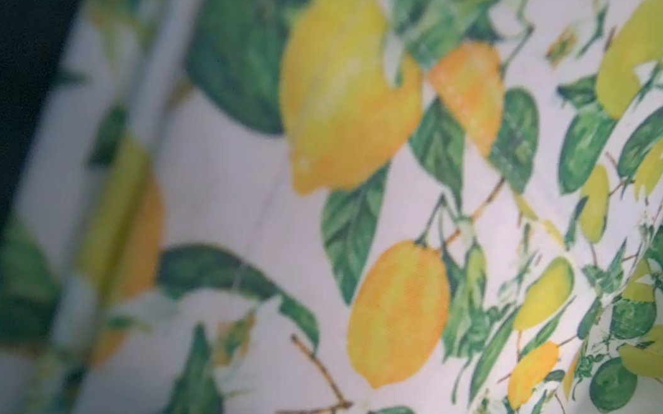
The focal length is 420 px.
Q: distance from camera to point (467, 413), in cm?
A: roughly 10.6 centimeters
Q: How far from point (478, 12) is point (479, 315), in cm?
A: roughly 6.3 centimeters
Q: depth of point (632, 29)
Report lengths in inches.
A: roughly 4.1 inches
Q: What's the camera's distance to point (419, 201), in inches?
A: roughly 3.0 inches
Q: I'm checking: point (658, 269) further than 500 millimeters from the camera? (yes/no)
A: no
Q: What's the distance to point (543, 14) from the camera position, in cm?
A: roughly 8.2 centimeters
